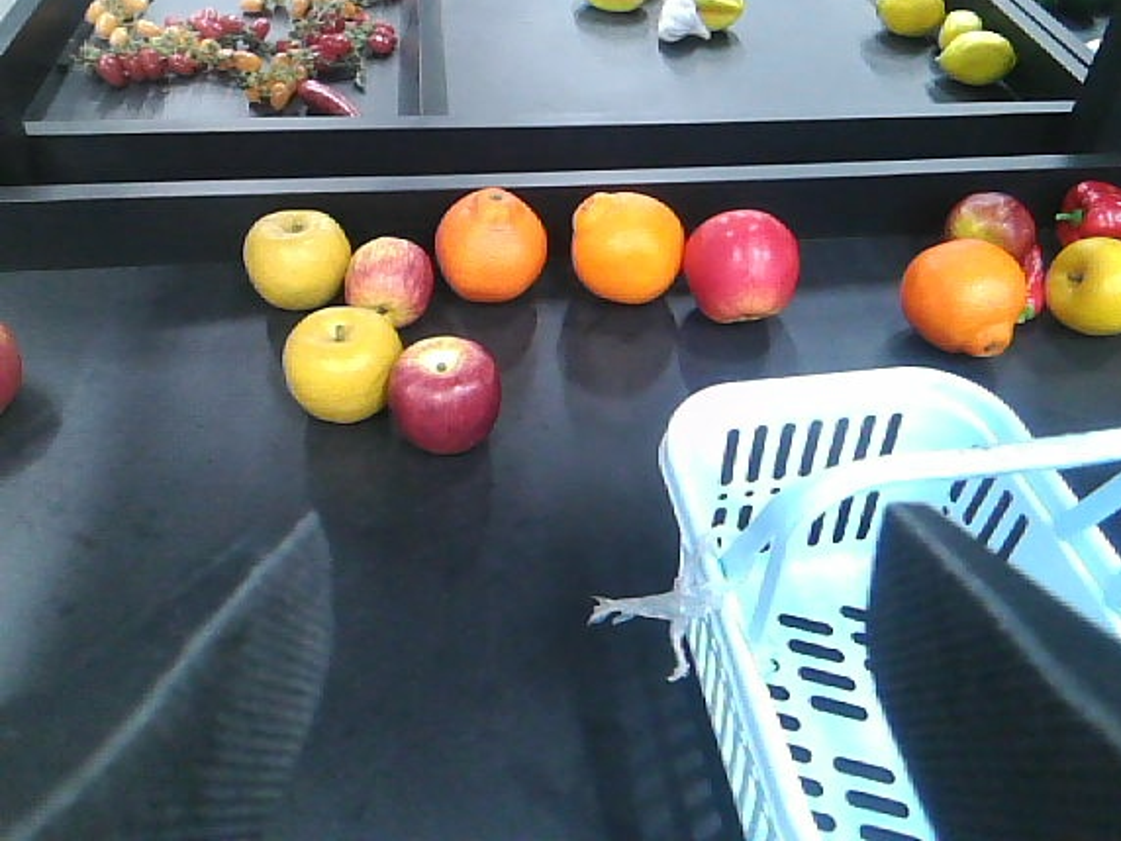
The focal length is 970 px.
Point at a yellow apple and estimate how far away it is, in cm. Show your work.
Pixel: (298, 251)
Edge pixels: (243, 259), (347, 259)
Apparent size = 347 - 243 = 104 px
Physical size ≈ 7.7 cm
Depth = focal length * physical size / apparent size = 970 * 7.7 / 104 = 71.8 cm
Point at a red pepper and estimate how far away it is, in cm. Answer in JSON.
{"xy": [1100, 208], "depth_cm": 85.8}
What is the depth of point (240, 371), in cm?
73.0
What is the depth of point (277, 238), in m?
0.747
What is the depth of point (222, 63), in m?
1.072
